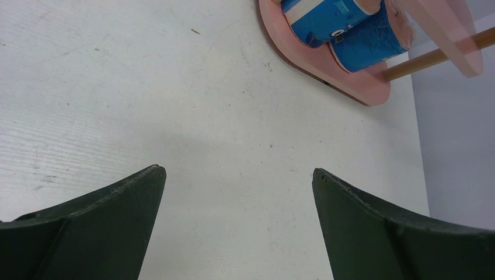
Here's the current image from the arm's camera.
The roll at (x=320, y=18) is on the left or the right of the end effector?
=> right
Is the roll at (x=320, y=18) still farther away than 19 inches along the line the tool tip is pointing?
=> no
